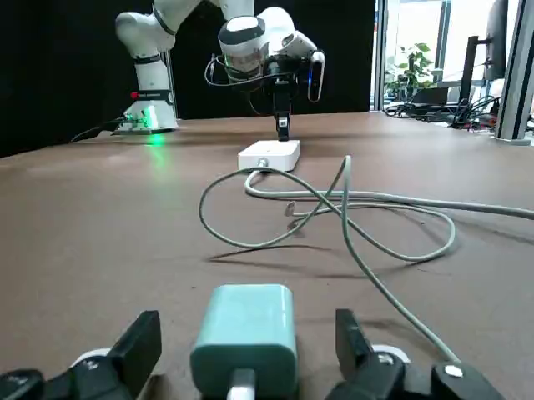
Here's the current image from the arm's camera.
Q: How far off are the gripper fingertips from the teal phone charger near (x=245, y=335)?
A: Approximately 25 mm
